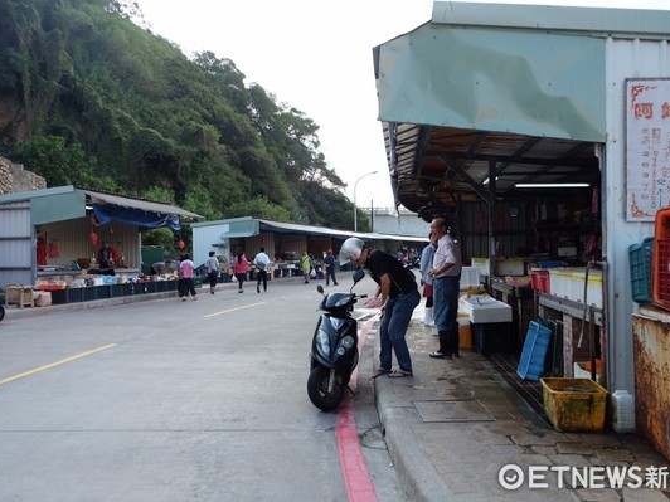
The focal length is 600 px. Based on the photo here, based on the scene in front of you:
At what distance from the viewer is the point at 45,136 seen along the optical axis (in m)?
33.4

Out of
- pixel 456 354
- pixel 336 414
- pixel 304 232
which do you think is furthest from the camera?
pixel 304 232

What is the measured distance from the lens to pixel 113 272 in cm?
2185

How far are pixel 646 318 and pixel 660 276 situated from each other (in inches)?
14.0

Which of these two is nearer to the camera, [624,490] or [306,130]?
[624,490]

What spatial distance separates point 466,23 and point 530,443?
361cm

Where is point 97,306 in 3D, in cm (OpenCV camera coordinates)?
(-725, 169, 1858)

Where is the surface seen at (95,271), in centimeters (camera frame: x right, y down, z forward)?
(-829, 70, 2101)

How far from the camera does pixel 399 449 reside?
4750 mm

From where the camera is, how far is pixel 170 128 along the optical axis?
42.3 m

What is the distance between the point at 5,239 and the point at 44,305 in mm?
2671

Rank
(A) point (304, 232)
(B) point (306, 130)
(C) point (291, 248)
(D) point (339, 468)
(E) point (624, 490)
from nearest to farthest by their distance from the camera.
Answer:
(E) point (624, 490) < (D) point (339, 468) < (A) point (304, 232) < (C) point (291, 248) < (B) point (306, 130)

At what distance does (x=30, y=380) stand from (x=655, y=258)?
23.5ft

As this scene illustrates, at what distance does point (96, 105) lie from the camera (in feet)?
120

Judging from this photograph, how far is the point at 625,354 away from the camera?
5045 millimetres

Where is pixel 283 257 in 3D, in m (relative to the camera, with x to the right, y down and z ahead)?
(-3.47, 0.43, 41.13)

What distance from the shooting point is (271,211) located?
47.0m

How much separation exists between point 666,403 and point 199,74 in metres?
50.6

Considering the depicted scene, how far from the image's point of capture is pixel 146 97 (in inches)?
1740

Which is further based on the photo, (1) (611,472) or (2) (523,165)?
(2) (523,165)

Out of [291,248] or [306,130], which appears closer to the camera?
[291,248]

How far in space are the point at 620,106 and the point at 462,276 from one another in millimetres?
5790

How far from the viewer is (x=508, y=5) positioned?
522 centimetres
